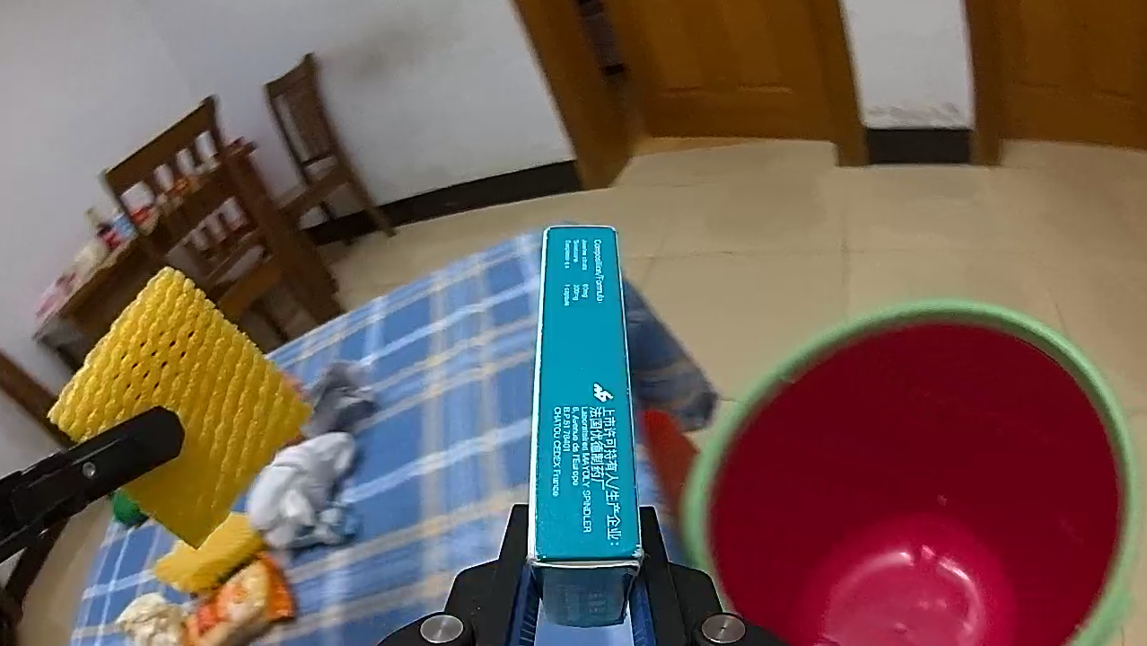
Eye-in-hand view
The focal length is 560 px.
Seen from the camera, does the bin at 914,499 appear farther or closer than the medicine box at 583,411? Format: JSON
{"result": "farther"}

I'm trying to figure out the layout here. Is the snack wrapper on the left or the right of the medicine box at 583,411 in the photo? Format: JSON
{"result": "left"}

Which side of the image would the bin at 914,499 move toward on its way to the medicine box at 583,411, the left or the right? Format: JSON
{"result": "left"}

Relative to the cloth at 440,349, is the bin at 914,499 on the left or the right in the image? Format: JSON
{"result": "right"}

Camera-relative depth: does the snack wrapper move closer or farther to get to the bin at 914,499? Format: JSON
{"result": "farther"}

